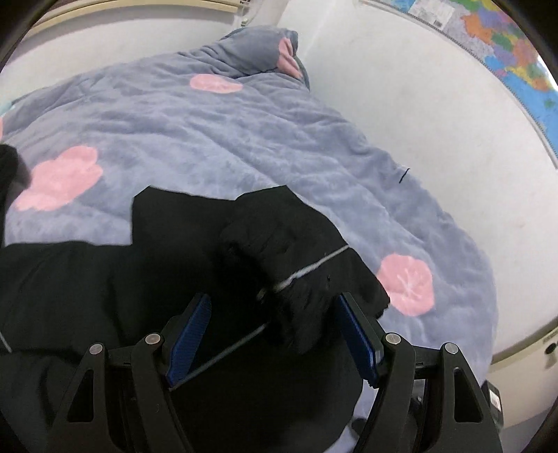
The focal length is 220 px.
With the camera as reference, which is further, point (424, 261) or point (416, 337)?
point (424, 261)

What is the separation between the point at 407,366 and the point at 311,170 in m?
0.305

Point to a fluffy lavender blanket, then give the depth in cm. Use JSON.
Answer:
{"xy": [244, 139], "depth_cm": 31.3}

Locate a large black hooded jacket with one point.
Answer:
[105,286]

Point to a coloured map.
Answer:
[506, 52]

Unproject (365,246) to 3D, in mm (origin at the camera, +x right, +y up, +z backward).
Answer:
(118, -11, -263)

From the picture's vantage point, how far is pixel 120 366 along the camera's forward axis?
0.054 m

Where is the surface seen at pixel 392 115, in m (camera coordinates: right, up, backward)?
(0.347, 0.359, -0.491)

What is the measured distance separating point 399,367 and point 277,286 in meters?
0.063

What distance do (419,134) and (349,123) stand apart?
0.810 feet

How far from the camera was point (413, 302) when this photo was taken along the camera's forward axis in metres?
0.242

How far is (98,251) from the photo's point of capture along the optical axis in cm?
13.8

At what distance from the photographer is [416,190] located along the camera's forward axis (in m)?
0.353

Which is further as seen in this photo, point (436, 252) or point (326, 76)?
point (326, 76)

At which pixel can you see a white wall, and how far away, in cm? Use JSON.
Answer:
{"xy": [436, 122], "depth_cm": 40.8}

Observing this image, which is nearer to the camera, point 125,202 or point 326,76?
point 125,202

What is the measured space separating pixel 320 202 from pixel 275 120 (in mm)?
210

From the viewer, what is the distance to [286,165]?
30.5 centimetres

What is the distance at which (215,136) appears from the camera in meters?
0.296

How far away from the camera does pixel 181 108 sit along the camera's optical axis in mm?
306

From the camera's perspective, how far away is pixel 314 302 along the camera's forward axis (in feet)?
0.335
